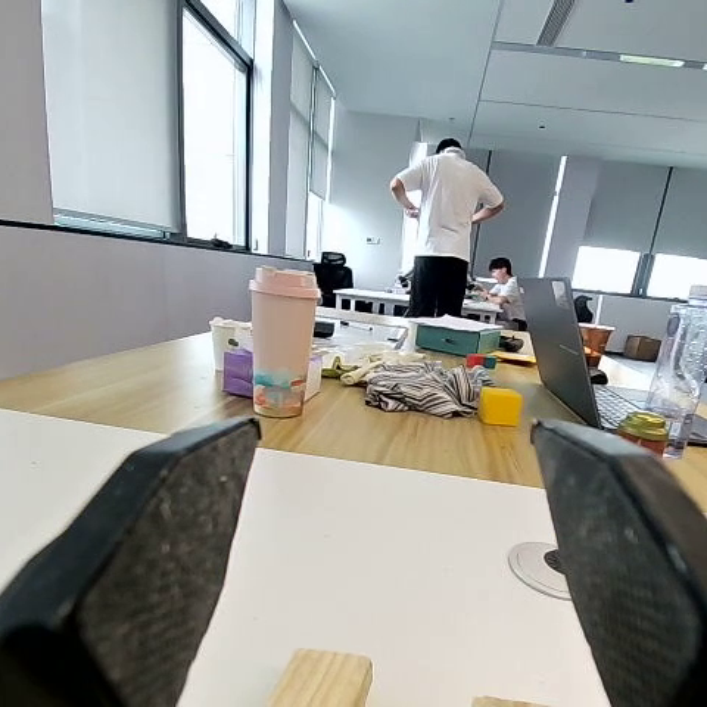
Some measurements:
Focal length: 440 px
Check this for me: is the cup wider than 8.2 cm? No
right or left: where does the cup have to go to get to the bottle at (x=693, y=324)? Right
